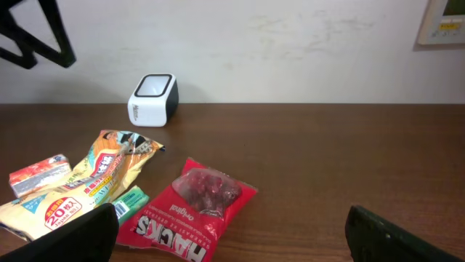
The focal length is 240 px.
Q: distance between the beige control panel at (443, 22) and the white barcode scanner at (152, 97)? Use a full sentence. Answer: The actual distance between the beige control panel at (443, 22) and the white barcode scanner at (152, 97) is close to 24.7 inches.
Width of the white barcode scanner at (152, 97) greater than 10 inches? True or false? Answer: False
